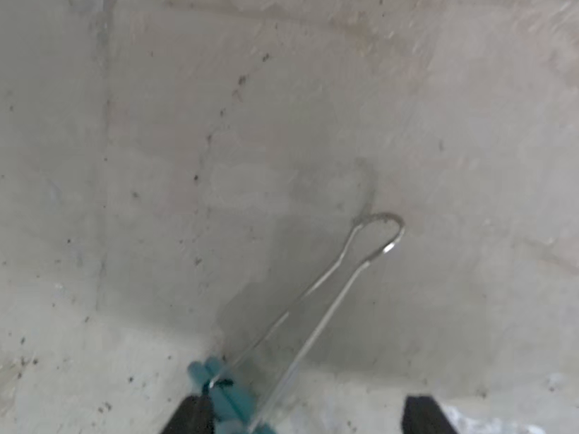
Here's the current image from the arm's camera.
Q: What's the distance to the spot at [368, 261] from the camera position?
[1] 74 centimeters
[2] 41 centimeters
[3] 22 centimeters
[4] 12 centimeters
A: [4]
Q: Camera-to-spot at [558, 370] range?
[1] 45 centimeters
[2] 12 centimeters
[3] 6 centimeters
[4] 23 centimeters
A: [2]
Q: how far apart the spot at [558, 370] and the spot at [368, 261]
[1] 9 centimeters
[2] 1 centimeter
[3] 3 centimeters
[4] 5 centimeters
A: [4]
